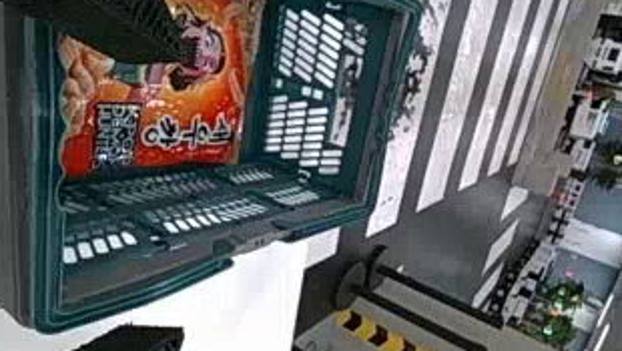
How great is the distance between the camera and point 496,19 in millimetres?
3268

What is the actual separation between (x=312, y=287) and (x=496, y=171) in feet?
11.69

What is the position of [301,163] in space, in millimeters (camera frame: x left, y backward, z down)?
(9, -464, -12)

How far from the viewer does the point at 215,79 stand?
0.37m

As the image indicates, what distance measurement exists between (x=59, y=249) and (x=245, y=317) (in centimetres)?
43.5

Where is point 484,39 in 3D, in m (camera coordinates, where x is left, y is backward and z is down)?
(-1.303, -3.196, -1.025)

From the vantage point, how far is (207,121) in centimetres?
38.1

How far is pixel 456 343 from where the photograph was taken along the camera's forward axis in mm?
2210

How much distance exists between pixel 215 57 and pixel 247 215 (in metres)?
0.13

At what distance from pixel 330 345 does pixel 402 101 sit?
1.58 meters

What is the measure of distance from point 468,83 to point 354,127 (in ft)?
10.26

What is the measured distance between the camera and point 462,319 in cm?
285.2

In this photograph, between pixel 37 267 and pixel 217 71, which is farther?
pixel 217 71

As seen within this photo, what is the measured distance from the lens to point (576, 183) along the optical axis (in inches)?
488.19

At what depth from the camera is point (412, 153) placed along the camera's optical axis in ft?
9.28

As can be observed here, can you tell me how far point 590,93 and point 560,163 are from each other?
154.8 cm

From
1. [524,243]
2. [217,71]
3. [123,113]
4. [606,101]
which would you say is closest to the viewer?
[123,113]

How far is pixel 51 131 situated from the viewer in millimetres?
176

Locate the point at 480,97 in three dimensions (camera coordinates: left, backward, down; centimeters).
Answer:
(-143.0, -358.0, -66.0)

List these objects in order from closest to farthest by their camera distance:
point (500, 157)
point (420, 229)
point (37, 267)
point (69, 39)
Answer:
point (37, 267) → point (69, 39) → point (420, 229) → point (500, 157)

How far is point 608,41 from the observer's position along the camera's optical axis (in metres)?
7.21

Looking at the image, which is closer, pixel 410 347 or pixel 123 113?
pixel 123 113

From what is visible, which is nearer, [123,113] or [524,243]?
[123,113]
